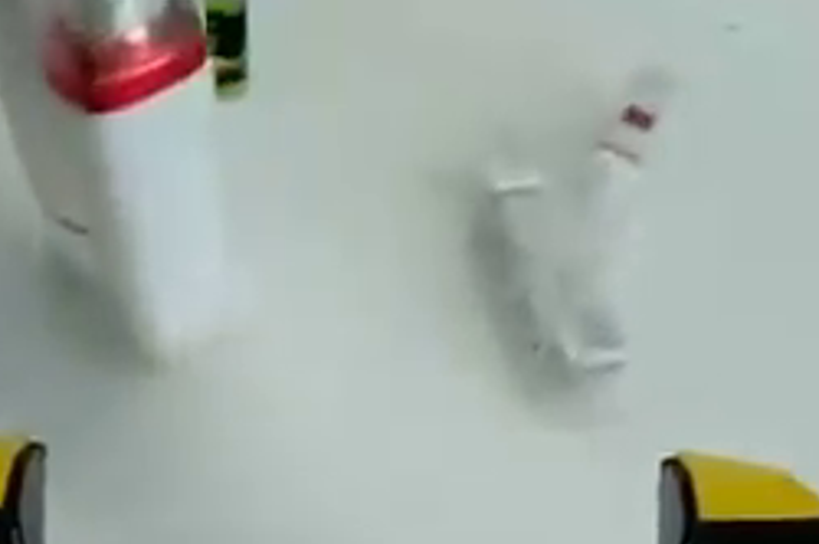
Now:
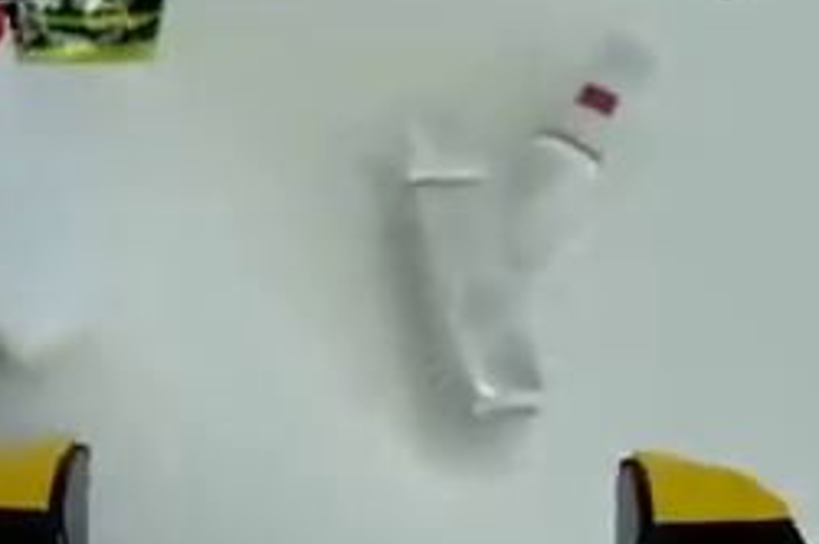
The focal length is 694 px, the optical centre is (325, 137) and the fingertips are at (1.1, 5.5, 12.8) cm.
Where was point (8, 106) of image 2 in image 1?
[198, 119]
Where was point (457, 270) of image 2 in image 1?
[544, 262]
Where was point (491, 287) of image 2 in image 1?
[574, 275]
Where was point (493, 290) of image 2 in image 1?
[575, 276]
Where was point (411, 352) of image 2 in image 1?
[506, 336]
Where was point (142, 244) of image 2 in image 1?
[259, 255]
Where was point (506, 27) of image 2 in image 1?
[550, 61]
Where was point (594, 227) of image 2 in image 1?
[645, 227]
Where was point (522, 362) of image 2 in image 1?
[608, 329]
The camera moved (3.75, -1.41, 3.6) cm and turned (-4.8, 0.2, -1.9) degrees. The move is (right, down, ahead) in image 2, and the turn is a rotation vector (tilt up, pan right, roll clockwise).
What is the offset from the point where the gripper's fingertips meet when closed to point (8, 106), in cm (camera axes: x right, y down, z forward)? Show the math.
In image 1: (198, 119)
Lens distortion: too large to triangulate
Depth by eye ≈ 14.4 cm
Right of the camera ≈ -7.1 cm
Down from the camera ≈ -0.7 cm
Offset = (right, down, depth) - fingertips = (-7.1, -0.7, 14.4) - (1.1, 5.5, 12.8) = (-8.2, -6.2, 1.6) cm
Between the fingers? no
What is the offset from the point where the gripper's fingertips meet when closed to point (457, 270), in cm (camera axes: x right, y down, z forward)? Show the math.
In image 1: (544, 262)
Lens distortion: too large to triangulate
Depth by eye ≈ 20.9 cm
Right of the camera ≈ 4.1 cm
Down from the camera ≈ 4.1 cm
Offset = (right, down, depth) - fingertips = (4.1, 4.1, 20.9) - (1.1, 5.5, 12.8) = (3.0, -1.4, 8.1) cm
Between the fingers? no
